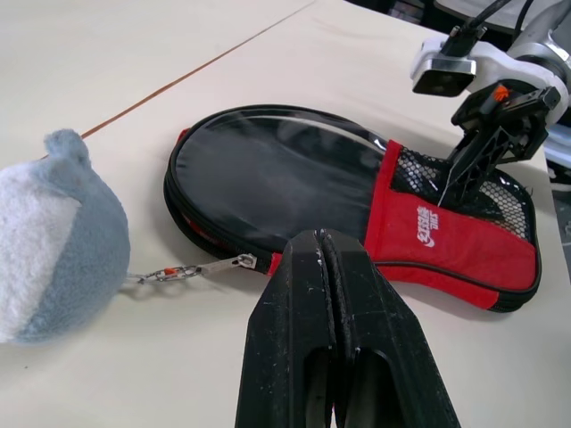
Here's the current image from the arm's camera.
[INFO] shallower of the spot at (513, 196) and the spot at (272, 302): spot at (272, 302)
[INFO] viewer distance to the spot at (281, 13) (millimetres): 527
[INFO] depth reading for the spot at (199, 234) (millimetres): 203
